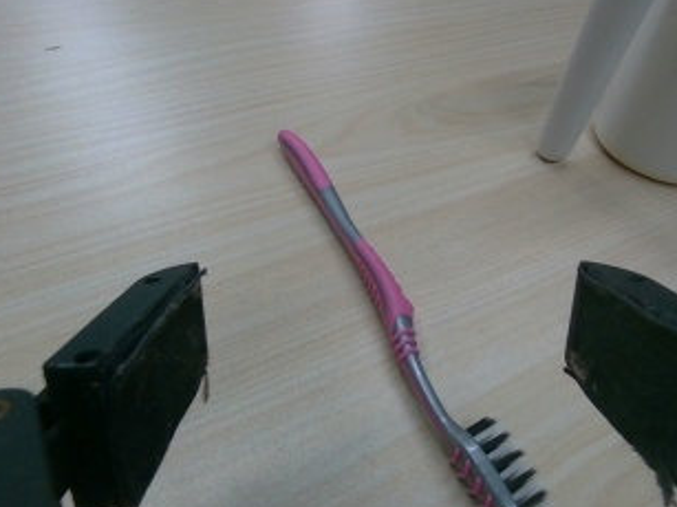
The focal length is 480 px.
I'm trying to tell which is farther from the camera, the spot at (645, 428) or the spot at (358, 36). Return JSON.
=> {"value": "spot at (358, 36)"}
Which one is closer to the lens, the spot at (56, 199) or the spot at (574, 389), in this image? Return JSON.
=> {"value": "spot at (574, 389)"}
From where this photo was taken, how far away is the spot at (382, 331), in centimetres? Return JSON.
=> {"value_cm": 16.8}
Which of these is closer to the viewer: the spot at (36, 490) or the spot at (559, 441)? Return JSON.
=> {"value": "spot at (36, 490)"}
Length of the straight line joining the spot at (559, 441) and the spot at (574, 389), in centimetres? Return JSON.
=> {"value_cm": 2.0}
